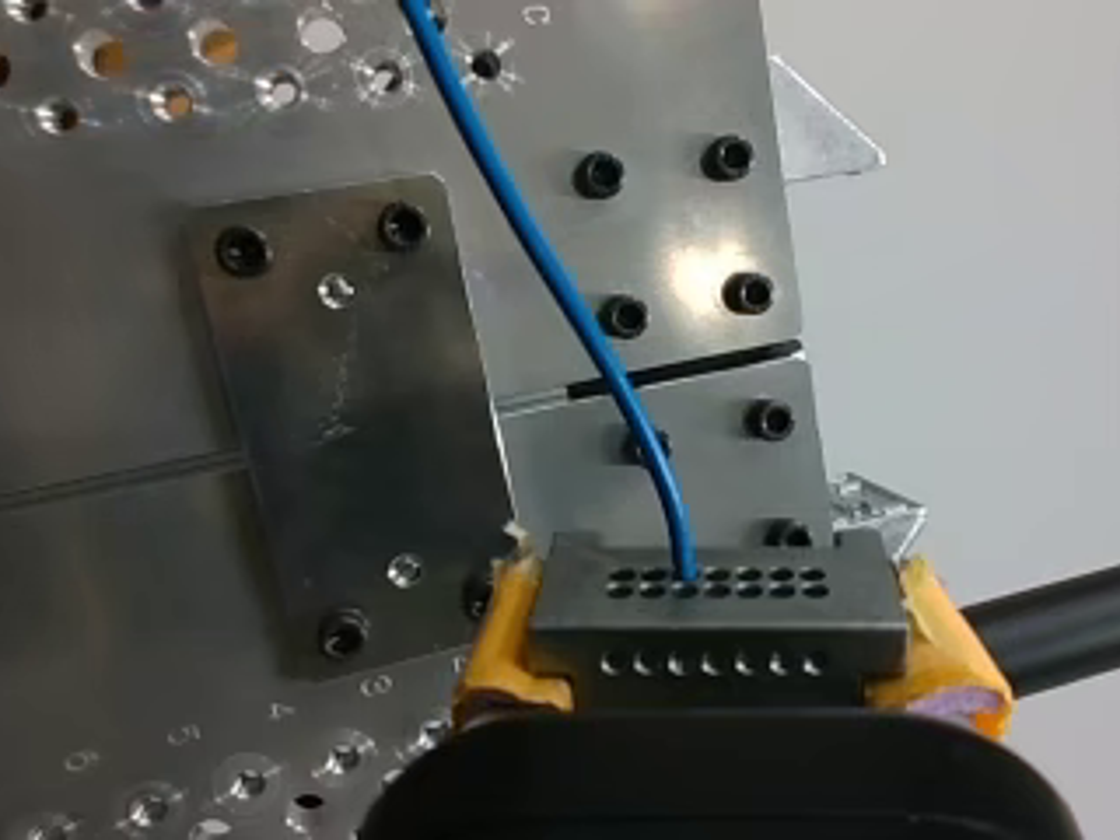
Question: Camera-to-metal plate near (344,334) range? No need to be exact. Say it as you would aloud.
Answer: two hundred thirteen millimetres

Question: What gripper opening do I need for the metal plate near (344,334)? No need to be exact. Say it as you would aloud.
Answer: forty-eight millimetres

Question: How long is the metal plate near (344,334)? No need to be exact. Say it as you would aloud.
Answer: ninety-eight millimetres

